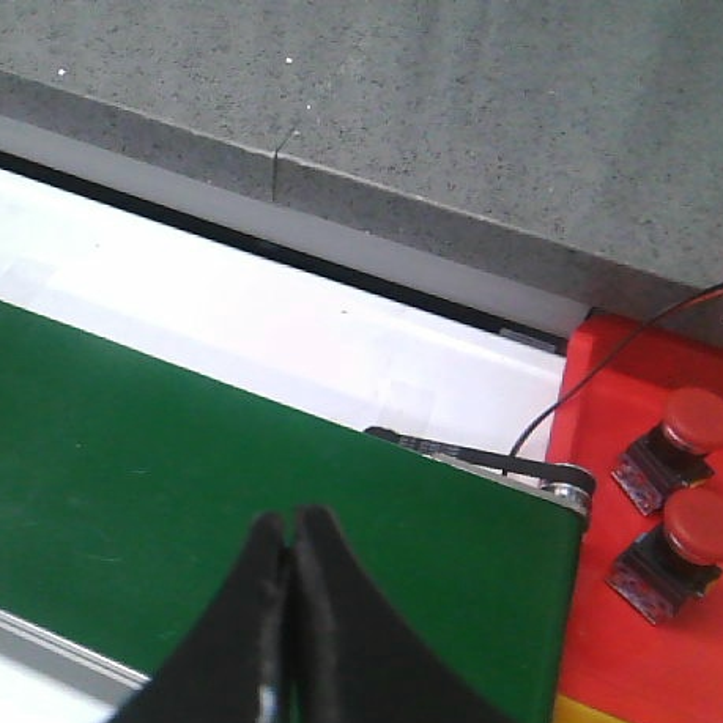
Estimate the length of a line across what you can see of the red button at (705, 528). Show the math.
Physical size: about 3.5 cm
Edge pixels: (705, 490), (705, 564)
Size in the image = 564 - 490 = 74 px
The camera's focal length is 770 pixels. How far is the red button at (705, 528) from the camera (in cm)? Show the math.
Depth = focal length * physical size / size in the image = 770 * 3.5 / 74 = 36.4 cm
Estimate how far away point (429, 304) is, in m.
0.548
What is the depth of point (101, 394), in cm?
39.6
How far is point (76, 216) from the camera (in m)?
0.586
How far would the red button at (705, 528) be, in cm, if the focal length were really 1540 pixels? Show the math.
Depth = focal length * physical size / size in the image = 1540 * 3.5 / 74 = 72.8 cm
